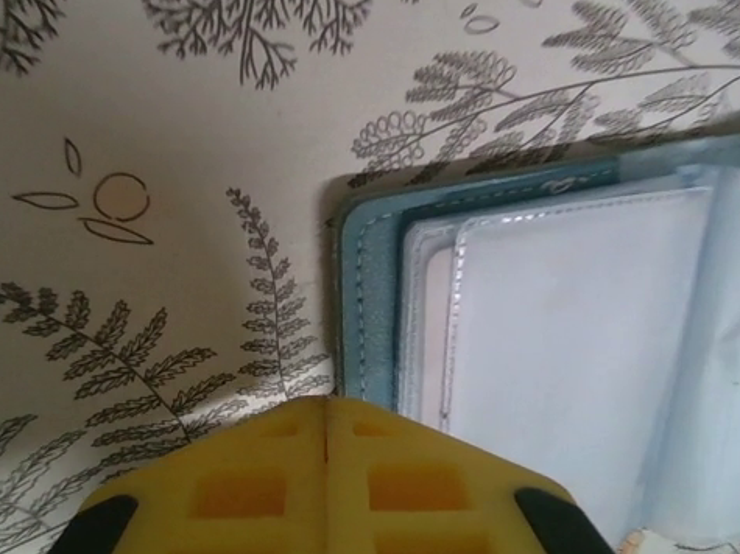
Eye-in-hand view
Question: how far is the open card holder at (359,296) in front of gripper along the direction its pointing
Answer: 1.5 centimetres

